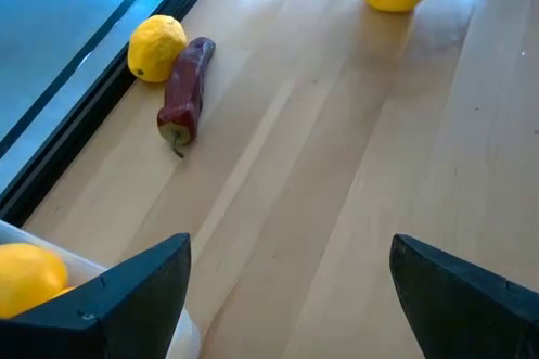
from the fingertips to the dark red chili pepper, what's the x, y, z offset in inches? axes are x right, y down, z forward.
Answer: (-3.0, -3.2, 7.0)
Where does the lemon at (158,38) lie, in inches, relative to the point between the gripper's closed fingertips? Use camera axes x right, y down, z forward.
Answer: (-4.1, -6.1, 8.3)
